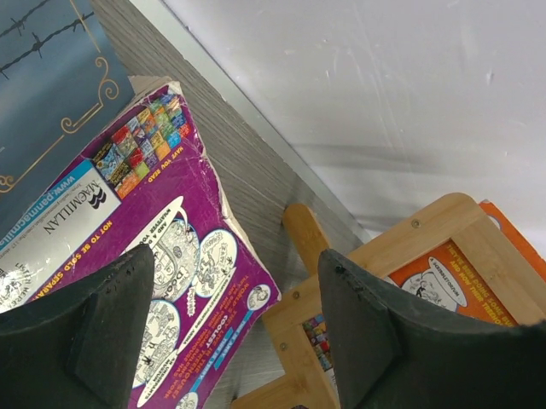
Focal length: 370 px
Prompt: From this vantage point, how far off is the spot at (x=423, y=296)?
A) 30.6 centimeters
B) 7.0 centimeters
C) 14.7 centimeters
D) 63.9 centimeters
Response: A

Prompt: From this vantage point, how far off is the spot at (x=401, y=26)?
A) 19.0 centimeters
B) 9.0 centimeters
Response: A

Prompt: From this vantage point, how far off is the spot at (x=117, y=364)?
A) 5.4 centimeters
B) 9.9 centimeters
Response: B

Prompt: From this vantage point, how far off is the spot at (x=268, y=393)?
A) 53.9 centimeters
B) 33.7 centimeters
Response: B

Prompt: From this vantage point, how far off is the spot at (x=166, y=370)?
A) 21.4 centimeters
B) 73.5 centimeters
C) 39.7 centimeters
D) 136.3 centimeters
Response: A

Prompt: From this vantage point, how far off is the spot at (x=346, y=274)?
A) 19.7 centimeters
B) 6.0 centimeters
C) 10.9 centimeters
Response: C

